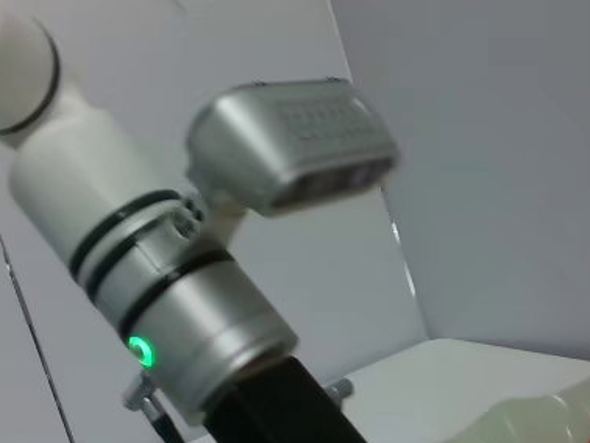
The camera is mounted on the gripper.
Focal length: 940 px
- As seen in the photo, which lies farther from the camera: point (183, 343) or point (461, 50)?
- Point (461, 50) is the farther one.
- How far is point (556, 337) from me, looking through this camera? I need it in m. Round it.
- 0.88 meters or so.
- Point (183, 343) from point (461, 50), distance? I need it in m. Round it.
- I get 0.55 meters.
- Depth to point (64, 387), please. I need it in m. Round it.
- Close to 0.91 meters.
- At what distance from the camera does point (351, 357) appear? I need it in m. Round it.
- 1.04 meters or so.
